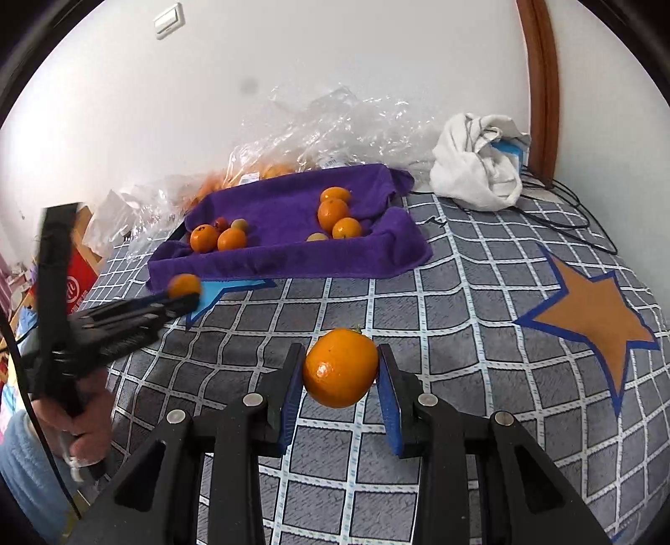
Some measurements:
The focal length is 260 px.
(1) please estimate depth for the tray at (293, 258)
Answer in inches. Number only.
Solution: 9.9
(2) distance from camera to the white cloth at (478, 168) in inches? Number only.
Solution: 10.2
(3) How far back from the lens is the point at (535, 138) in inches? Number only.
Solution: 15.1
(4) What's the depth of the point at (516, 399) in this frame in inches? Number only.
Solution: 5.0
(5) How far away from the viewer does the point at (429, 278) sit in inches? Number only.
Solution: 9.0
